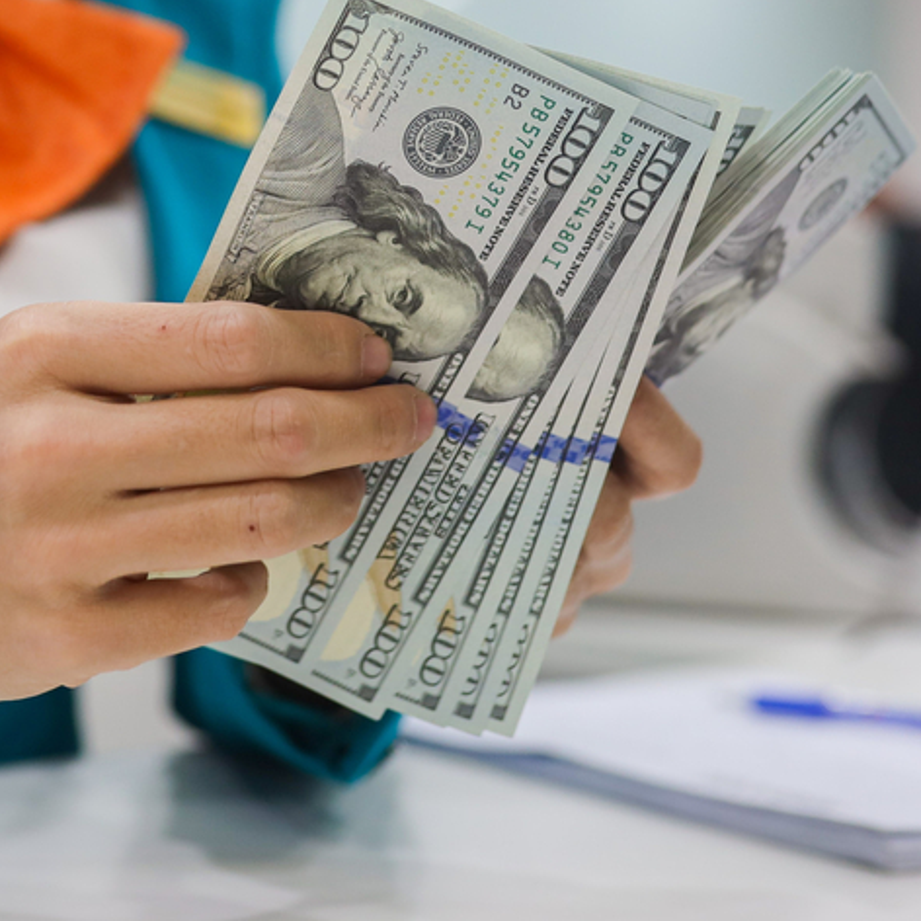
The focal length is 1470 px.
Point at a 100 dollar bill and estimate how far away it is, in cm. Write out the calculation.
Position in the image: (400, 213)
Opposite edges: (266, 664), (459, 20)
Apparent size = sqrt((459 - 266)^2 + (664 - 20)^2) = 672 px
Physical size: about 14.0 cm
Distance from the camera = focal length * physical size / apparent size = 1470 * 14.0 / 672 = 30.6 cm
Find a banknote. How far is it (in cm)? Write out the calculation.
Position in the image: (506, 313)
Opposite edges: (336, 699), (611, 67)
Apparent size = sqrt((611 - 336)^2 + (699 - 67)^2) = 689 px
Physical size: about 15.0 cm
Distance from the camera = focal length * physical size / apparent size = 1470 * 15.0 / 689 = 32.0 cm
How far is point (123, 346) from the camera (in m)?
0.282
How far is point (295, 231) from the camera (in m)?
0.302
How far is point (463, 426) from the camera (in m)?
0.327
